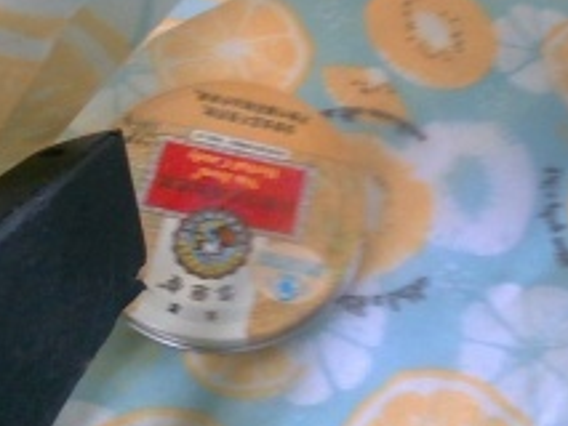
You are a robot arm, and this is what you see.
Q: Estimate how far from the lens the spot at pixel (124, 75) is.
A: 18.3 centimeters
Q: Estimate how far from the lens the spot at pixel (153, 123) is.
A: 15.3 centimeters
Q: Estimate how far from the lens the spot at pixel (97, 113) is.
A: 17.8 centimeters
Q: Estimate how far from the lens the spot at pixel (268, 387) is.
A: 14.9 centimeters
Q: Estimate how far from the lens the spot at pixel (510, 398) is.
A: 15.0 centimeters
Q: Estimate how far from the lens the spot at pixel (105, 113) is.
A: 17.8 centimeters
